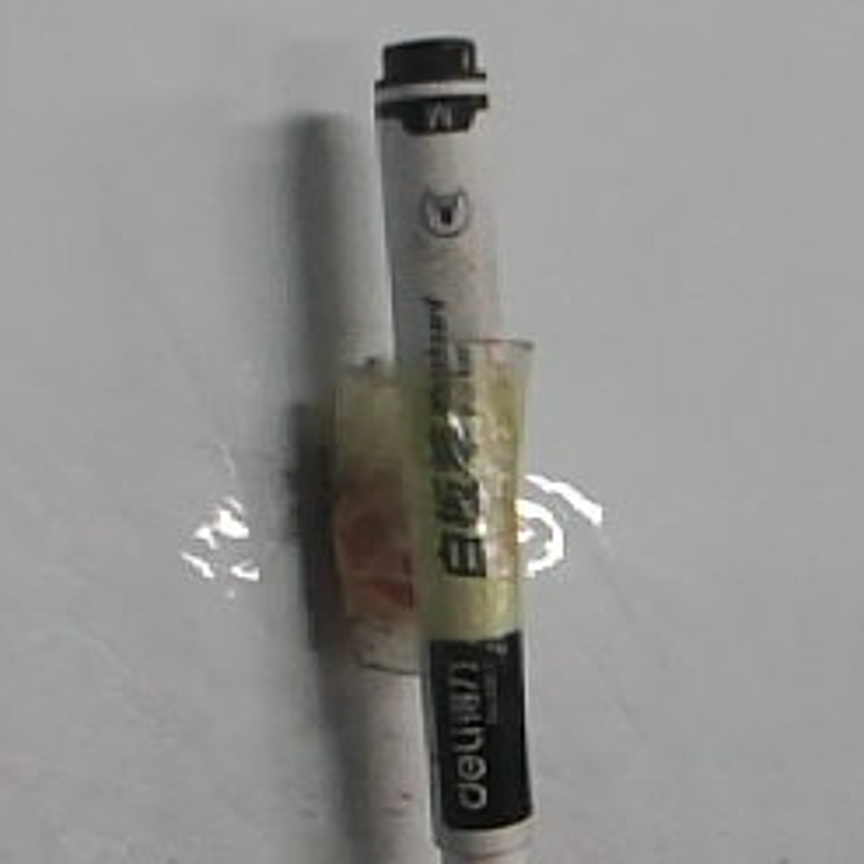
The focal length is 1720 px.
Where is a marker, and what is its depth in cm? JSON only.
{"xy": [459, 365], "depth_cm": 23.1}
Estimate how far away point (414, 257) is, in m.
0.229
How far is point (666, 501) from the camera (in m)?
0.296
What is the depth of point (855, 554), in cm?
32.7
